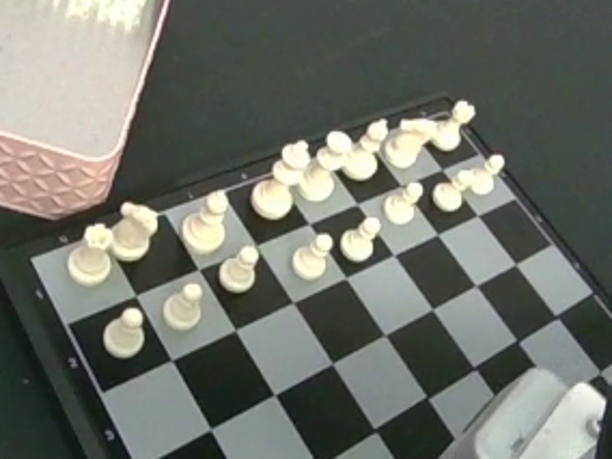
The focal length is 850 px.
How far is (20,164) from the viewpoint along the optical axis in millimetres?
347

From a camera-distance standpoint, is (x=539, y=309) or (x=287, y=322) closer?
(x=287, y=322)

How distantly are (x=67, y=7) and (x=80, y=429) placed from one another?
23.4 centimetres

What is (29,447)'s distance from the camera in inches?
12.77

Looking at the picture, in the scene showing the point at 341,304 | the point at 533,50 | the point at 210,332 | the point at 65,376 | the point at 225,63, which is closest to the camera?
the point at 65,376

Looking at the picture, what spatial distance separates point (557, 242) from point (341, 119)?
0.13m

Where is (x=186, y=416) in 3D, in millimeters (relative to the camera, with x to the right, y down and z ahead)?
(-47, 72, 337)

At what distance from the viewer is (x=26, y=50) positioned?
419 mm

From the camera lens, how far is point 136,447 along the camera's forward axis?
1.061 ft

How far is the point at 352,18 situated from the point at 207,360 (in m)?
0.27

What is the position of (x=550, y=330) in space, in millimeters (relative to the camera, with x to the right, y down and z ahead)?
(119, 49, 427)

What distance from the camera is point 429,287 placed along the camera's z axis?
1.360 feet

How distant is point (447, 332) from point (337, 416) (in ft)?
0.24

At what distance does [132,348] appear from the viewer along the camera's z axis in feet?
1.11

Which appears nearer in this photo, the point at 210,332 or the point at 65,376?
the point at 65,376

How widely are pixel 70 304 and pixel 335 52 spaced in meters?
0.24

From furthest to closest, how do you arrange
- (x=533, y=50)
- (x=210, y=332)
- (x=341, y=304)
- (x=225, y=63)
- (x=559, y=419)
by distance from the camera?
(x=533, y=50) → (x=225, y=63) → (x=341, y=304) → (x=210, y=332) → (x=559, y=419)

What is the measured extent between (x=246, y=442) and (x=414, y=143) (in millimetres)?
182

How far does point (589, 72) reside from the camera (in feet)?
1.93

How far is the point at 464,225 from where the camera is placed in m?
0.45

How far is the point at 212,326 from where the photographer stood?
36.1cm

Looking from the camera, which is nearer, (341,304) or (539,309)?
(341,304)

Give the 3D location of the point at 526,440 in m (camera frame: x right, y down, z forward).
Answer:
(0.054, 0.051, 0.217)
